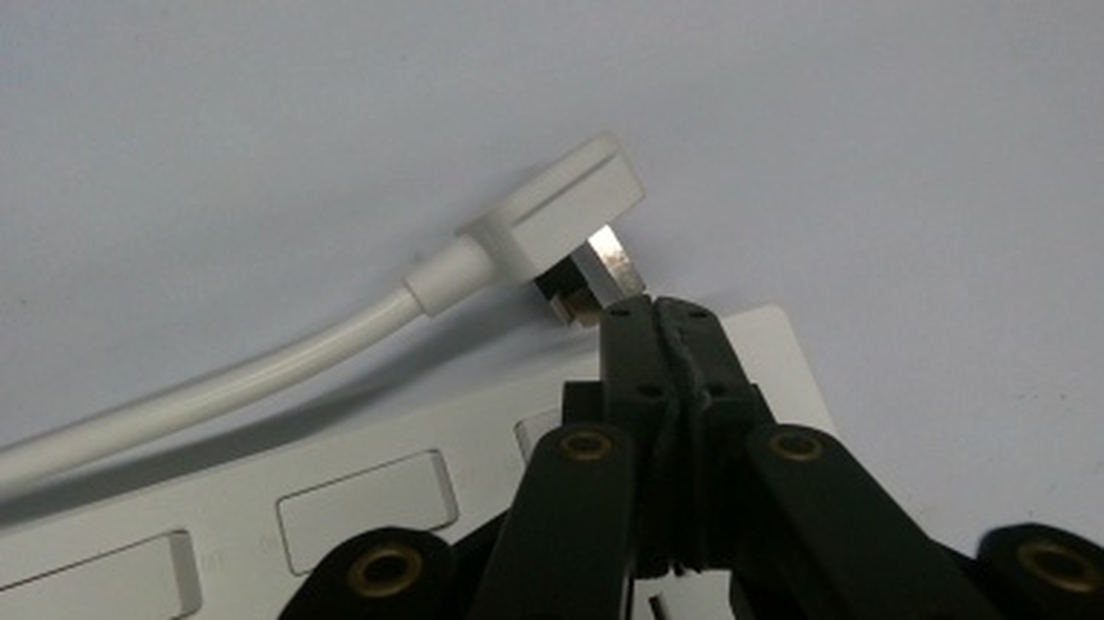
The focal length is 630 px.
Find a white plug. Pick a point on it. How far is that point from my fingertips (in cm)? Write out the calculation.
Where the fingertips would meet: at (664, 388), depth ~ 11.4 cm
White plug: at (554, 226), depth ~ 12.5 cm
Forward = object depth - fingertip depth = 12.5 - 11.4 = 1.1 cm
Right of the fingertips ~ -2.1 cm
Down from the fingertips ~ -3.1 cm
Total distance = sqrt(forward**2 + right**2 + down**2) = sqrt(1.1**2 + (-2.1)**2 + (-3.1)**2) = 3.9 cm
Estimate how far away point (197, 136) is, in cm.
15.3
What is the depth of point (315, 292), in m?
0.146
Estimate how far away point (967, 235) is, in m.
0.178
